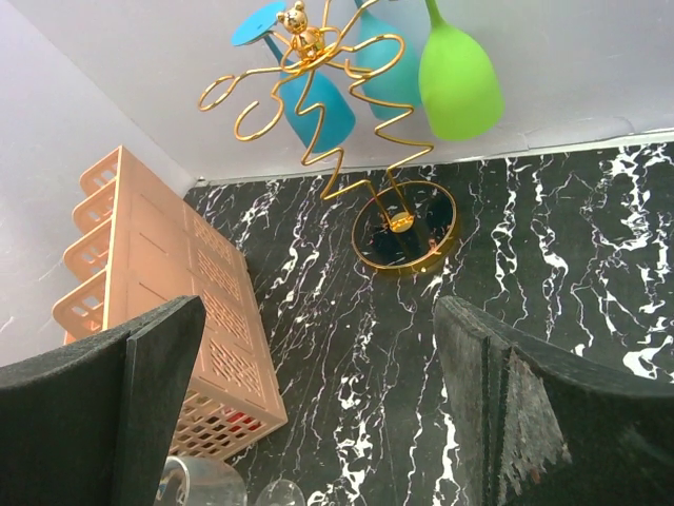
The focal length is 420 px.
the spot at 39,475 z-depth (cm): 7
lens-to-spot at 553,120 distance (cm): 56
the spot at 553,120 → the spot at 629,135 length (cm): 9
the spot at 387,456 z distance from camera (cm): 44
